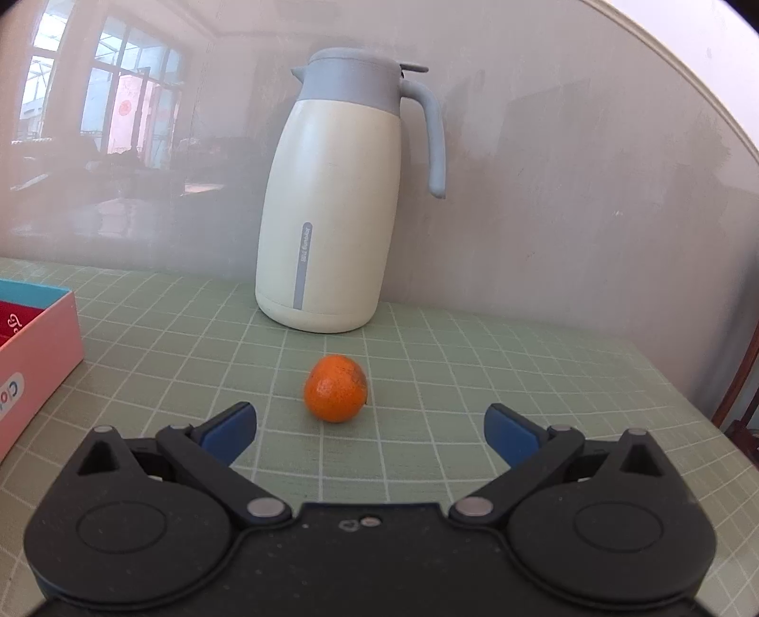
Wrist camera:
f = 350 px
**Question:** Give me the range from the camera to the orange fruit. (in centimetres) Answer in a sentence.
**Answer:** Looking through the camera, the orange fruit is about 20.3 centimetres away.

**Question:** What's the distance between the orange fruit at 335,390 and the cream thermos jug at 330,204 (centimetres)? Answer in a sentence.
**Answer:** distance from the orange fruit at 335,390 to the cream thermos jug at 330,204 is roughly 15.9 centimetres

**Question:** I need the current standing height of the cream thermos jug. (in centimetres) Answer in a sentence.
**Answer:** In this pose, the height of the cream thermos jug is 24.9 centimetres.

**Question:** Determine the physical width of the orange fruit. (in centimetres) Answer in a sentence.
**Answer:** From the image, the width of the orange fruit is estimated at 3.8 centimetres.

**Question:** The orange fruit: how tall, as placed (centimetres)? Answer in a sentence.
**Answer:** In this pose, the height of the orange fruit is 4.0 centimetres.

